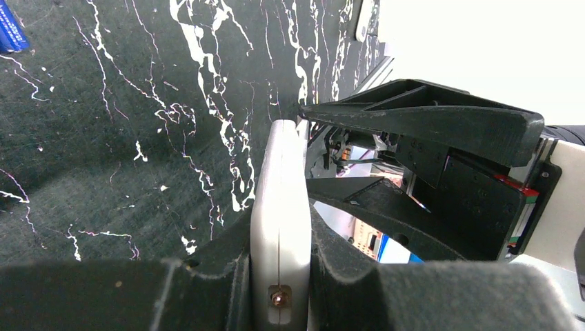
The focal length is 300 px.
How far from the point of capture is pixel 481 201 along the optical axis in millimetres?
155

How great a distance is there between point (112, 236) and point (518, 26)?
739 mm

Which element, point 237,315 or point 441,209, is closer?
point 237,315

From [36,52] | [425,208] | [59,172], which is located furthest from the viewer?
[425,208]

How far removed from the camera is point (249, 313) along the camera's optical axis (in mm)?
90

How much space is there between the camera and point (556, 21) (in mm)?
533

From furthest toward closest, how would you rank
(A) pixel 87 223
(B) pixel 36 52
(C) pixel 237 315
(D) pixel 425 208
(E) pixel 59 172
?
(D) pixel 425 208, (A) pixel 87 223, (E) pixel 59 172, (B) pixel 36 52, (C) pixel 237 315

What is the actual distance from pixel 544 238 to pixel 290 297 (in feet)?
0.436

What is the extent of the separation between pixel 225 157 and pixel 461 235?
7.52 inches

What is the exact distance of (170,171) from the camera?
217 millimetres

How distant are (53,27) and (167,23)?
0.209 feet

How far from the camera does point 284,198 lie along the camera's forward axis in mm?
91

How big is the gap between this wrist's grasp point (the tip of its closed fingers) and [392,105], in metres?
0.093

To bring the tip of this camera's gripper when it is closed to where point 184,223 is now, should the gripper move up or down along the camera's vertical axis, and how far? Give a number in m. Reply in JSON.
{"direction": "down", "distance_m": 0.027}

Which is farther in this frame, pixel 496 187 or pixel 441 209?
pixel 441 209

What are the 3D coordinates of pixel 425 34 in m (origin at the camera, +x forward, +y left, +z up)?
(0.657, -0.307, 0.297)

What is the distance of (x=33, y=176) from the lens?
14.3cm

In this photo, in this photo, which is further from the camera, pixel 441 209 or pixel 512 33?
pixel 512 33

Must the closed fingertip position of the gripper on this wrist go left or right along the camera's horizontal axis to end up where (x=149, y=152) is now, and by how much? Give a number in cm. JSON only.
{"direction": "left", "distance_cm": 8.9}

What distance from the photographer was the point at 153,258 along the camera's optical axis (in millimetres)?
226

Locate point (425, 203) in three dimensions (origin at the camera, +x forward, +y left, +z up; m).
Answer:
(0.199, -0.093, -0.023)

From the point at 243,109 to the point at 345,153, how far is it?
313 millimetres

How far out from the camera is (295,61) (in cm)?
33.2

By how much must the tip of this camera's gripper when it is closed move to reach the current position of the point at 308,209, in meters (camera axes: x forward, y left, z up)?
(-0.058, -0.009, 0.005)

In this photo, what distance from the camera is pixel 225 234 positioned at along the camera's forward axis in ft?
0.319

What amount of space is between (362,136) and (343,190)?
34.6 centimetres

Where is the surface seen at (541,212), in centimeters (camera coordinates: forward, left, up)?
(13.8, -11.9, -2.0)
